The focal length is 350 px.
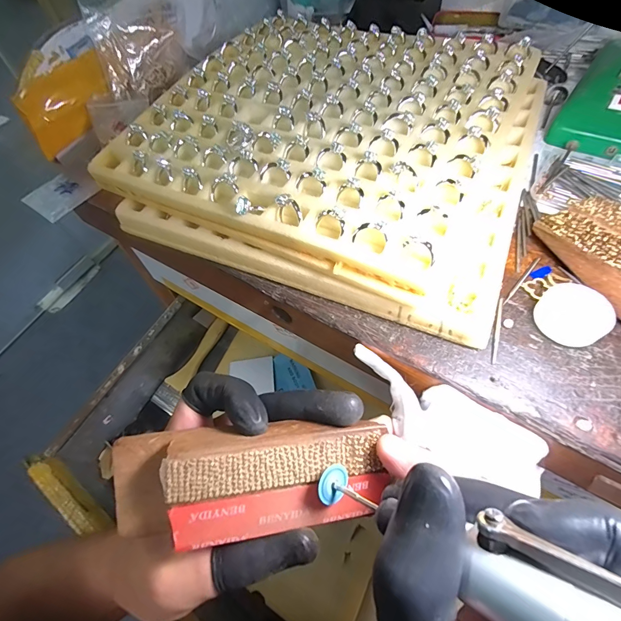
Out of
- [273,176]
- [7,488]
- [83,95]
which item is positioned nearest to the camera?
[273,176]

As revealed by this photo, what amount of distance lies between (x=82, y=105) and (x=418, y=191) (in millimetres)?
293

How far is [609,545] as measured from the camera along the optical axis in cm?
9.2

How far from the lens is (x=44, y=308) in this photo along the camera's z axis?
1370mm

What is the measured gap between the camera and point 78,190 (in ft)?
0.963

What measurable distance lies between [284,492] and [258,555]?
3.0 centimetres

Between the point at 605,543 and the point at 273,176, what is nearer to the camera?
the point at 605,543

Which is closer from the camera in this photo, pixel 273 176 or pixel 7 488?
pixel 273 176

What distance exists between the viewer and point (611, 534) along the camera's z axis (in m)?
0.093

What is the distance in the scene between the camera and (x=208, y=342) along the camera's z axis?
48.5cm

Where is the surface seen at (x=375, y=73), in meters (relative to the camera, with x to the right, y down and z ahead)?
(0.052, -0.187, 0.272)

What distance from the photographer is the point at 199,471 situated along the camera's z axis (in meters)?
0.154

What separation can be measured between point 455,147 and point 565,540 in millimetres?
209

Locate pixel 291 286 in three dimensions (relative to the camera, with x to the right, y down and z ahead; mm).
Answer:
(-12, -15, 219)

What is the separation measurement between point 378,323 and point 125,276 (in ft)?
4.719

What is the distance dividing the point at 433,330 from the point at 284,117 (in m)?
0.186

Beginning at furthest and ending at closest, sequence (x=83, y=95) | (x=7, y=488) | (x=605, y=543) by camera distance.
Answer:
(x=7, y=488) → (x=83, y=95) → (x=605, y=543)

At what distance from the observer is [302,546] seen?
16.1cm

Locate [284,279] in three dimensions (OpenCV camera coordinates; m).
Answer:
(-0.016, -0.019, 0.215)

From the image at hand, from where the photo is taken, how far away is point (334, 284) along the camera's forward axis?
20.1 cm

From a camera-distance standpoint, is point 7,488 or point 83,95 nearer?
point 83,95

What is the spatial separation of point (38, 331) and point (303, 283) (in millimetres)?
1531

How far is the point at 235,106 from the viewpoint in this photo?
0.856 feet
